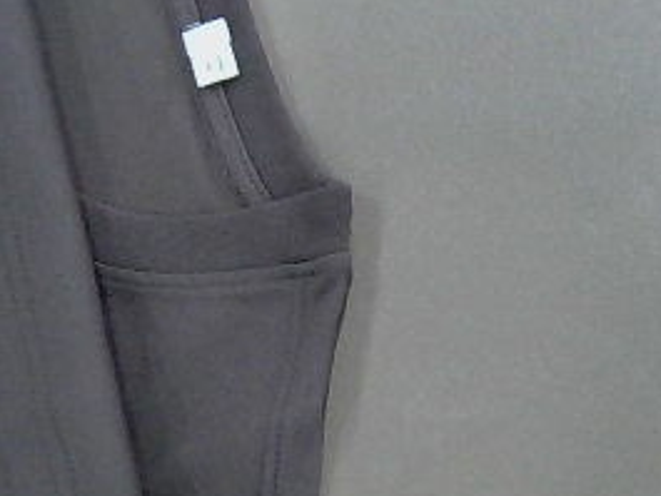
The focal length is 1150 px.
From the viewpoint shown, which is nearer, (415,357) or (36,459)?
(415,357)

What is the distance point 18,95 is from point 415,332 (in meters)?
0.143

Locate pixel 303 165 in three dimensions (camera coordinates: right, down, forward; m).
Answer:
(-0.007, -0.022, 0.315)

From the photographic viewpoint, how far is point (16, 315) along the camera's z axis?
0.331m

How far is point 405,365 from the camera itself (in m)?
0.295

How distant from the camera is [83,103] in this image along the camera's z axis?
343 mm

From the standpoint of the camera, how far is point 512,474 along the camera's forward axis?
0.279 metres

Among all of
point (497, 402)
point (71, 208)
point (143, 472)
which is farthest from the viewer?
point (71, 208)

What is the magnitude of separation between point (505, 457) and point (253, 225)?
92 millimetres

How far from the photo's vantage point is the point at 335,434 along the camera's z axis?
296 mm

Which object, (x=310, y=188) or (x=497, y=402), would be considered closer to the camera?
(x=497, y=402)

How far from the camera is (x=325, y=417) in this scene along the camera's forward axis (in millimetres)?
298

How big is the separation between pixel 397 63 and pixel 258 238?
0.060 metres

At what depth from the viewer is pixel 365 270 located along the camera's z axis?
305 mm

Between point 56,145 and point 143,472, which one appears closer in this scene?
point 143,472

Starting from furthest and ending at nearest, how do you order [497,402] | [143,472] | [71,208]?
[71,208] > [143,472] > [497,402]

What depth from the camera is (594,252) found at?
28.8cm

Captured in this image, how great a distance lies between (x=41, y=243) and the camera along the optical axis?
1.097 feet

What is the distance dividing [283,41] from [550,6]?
0.074 meters

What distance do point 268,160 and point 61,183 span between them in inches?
2.52

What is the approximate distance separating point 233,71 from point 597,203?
0.108 meters

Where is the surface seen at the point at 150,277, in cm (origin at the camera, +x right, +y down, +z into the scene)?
(-4.9, 0.8, 32.0)

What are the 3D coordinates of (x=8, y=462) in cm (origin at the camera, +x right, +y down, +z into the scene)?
(-9.0, 6.0, 32.0)
